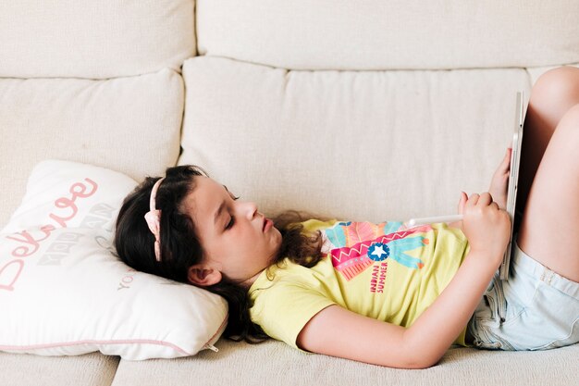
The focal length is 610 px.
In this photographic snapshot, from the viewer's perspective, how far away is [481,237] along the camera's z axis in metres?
1.05

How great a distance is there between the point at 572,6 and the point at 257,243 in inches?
37.9

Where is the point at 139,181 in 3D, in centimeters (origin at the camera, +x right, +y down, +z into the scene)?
(-37, -3, 149)

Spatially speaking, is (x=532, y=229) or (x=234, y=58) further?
(x=234, y=58)

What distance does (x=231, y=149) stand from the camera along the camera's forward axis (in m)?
1.47

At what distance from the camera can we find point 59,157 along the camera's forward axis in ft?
4.93

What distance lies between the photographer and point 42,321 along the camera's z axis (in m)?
1.10

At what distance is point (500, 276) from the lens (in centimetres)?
112

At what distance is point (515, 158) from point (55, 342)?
860 mm

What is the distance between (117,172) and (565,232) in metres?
0.98

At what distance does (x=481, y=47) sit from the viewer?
1.52 meters

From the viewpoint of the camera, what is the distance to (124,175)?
1.46 m

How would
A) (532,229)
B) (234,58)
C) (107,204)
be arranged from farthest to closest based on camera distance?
(234,58)
(107,204)
(532,229)

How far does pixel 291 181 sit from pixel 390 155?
242 millimetres

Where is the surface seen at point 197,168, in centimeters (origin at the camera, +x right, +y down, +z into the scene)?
(-21, -6, 143)

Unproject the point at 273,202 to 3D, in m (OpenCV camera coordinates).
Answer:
(-0.04, 0.02, 1.44)

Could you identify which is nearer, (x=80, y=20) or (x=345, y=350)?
(x=345, y=350)

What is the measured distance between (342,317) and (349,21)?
79 centimetres

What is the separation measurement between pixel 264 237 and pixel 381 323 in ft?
1.00

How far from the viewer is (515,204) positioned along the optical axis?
45.1 inches

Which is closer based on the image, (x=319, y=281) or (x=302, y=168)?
(x=319, y=281)

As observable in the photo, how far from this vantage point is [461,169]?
1.42m

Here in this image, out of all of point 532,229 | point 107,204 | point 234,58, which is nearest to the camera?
point 532,229
